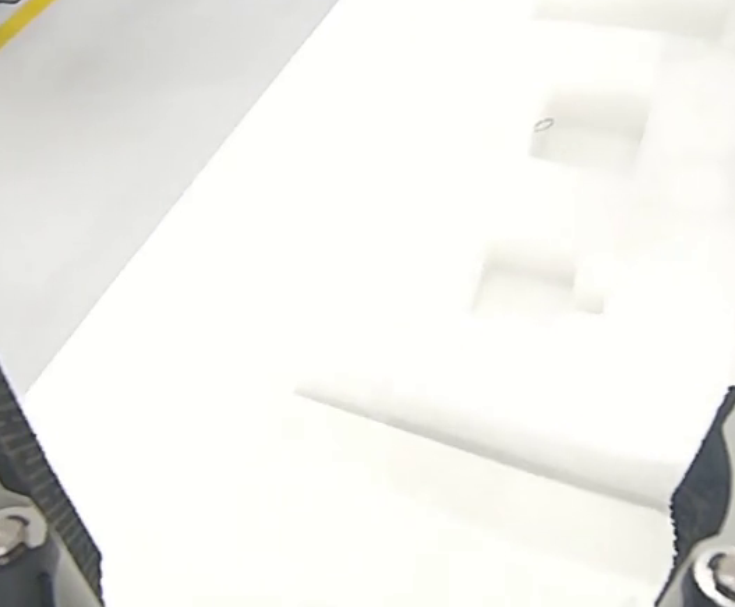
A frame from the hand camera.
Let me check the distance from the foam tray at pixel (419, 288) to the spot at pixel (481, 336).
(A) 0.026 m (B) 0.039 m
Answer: B
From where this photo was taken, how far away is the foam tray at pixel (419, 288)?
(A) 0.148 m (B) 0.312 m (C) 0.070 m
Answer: B
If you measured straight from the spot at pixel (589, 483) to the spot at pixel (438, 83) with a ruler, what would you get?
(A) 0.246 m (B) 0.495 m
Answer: A
